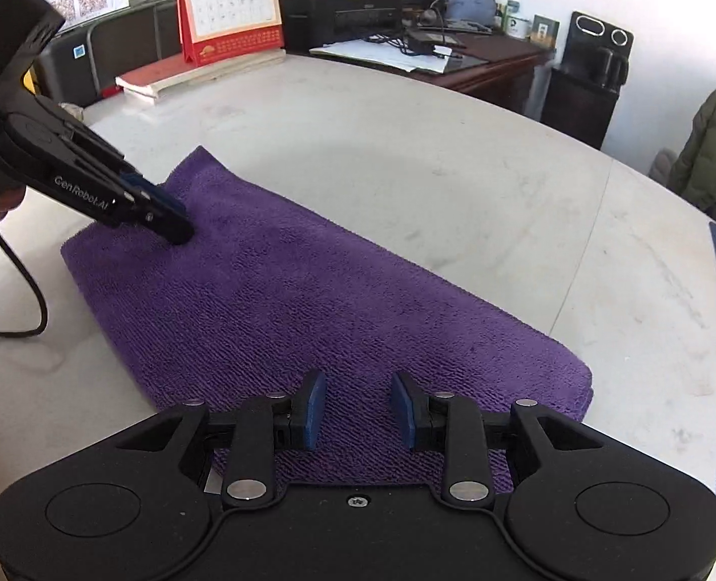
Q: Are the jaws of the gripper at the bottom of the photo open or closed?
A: Open
Q: How far is the spot at pixel (89, 384) from me, looking through this camera? A rough figure will do. Reply in plain English.
A: The spot at pixel (89, 384) sits about 6 in away.
Q: Kindly provide the distance between the red desk calendar at (231, 12) and the spot at pixel (393, 68). A rough figure will do. Reply in plain English.
A: Roughly 13 in in a straight line.
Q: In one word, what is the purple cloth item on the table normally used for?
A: Drying
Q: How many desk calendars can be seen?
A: Just one
